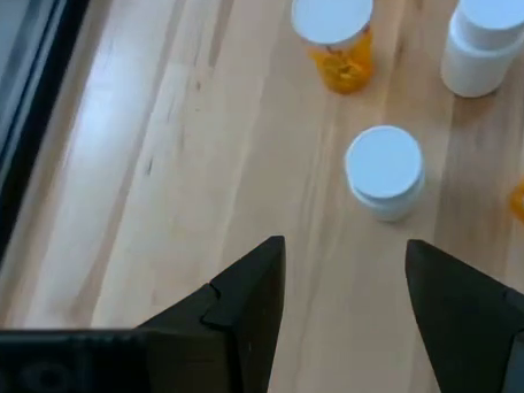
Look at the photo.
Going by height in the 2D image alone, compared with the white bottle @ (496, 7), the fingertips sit lower.
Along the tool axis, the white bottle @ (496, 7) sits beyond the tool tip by 10 cm.
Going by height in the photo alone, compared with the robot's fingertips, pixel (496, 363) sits lower.
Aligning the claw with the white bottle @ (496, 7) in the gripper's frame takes 8 cm right and 8 cm up.
